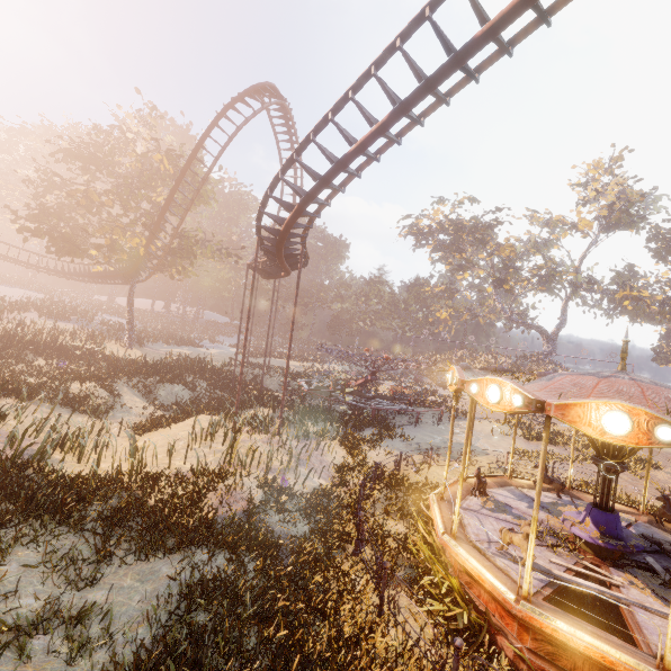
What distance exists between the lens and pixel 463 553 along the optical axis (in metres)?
7.64

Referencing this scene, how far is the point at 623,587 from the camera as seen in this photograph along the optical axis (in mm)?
7356

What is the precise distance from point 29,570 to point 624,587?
11301mm

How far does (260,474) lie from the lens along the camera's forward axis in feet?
40.3

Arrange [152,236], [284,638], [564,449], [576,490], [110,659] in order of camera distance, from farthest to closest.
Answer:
[152,236]
[564,449]
[576,490]
[284,638]
[110,659]

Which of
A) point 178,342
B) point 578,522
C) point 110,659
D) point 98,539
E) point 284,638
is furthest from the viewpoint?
point 178,342

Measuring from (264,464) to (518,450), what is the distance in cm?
1490

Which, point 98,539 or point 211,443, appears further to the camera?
point 211,443

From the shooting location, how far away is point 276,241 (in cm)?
1631

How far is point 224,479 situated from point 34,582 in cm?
468

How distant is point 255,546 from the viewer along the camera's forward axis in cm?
845

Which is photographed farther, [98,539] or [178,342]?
[178,342]

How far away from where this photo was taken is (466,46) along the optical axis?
8450 mm

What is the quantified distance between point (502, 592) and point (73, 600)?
746 centimetres

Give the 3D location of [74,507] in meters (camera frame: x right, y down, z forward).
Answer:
(-6.05, 3.98, 8.51)

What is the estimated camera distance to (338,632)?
23.6 feet

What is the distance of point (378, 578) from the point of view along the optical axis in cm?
883

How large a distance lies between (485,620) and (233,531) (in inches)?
231

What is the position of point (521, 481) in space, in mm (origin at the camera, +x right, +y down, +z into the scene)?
(6407, 4999, 12376)

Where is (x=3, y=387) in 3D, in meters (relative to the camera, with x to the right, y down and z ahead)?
(-13.60, 2.14, 15.00)

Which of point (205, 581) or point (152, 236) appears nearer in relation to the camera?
point (205, 581)

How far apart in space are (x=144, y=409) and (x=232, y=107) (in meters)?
20.7

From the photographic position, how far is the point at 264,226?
15.4 m
